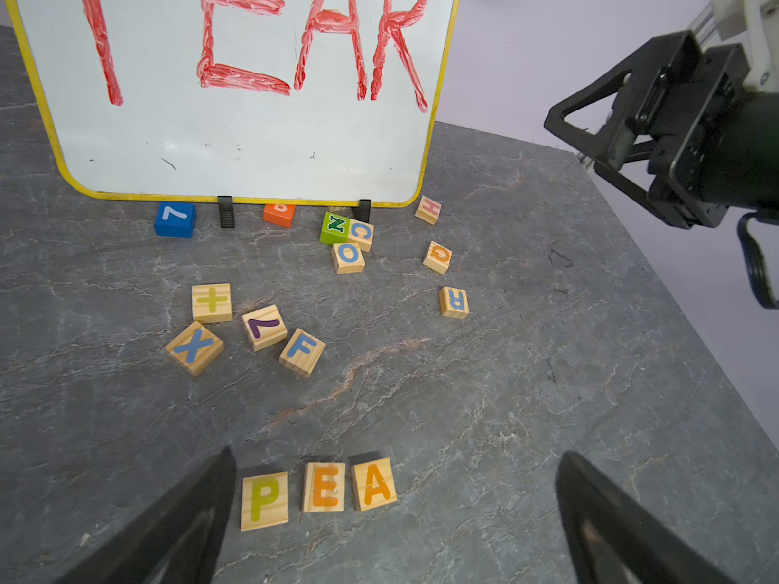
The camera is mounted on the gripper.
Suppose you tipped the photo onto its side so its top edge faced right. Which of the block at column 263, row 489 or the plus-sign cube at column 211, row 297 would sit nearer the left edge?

the block

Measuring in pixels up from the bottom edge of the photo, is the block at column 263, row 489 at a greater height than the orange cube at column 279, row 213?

no

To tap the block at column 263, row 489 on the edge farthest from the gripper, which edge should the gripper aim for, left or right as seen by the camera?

left

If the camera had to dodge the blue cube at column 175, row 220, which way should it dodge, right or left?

right

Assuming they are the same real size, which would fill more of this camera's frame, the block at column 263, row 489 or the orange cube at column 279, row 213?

the block

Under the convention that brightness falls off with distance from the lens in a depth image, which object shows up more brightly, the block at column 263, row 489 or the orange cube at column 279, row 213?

the block

